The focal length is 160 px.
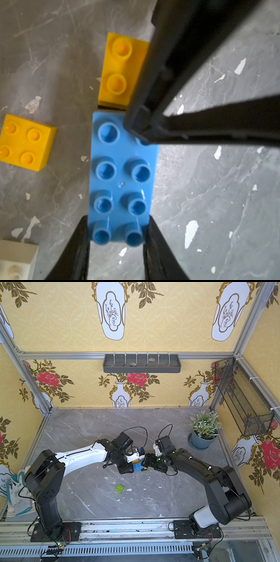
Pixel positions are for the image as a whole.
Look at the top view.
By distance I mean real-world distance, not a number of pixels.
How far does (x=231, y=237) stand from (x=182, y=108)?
0.132 meters

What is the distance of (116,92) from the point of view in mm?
73

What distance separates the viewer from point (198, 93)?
0.507ft

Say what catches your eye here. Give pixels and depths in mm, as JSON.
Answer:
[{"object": "blue brick", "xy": [121, 179], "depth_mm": 76}]

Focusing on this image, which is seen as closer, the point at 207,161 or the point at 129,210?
the point at 129,210

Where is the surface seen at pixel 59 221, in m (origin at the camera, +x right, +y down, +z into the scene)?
(-0.070, 0.066, 0.127)

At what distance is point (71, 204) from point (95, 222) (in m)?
0.066

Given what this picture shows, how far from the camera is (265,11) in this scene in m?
0.168

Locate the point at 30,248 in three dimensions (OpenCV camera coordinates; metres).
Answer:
(-0.091, 0.085, 0.118)

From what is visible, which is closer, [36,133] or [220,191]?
[36,133]

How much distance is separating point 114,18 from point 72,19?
0.113ft

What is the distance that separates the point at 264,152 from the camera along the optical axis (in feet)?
0.592

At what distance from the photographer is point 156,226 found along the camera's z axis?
0.280 ft

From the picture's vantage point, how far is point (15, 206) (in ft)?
0.379

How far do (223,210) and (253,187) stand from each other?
37 mm

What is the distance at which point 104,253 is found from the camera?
14.1cm

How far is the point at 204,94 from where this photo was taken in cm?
15.7
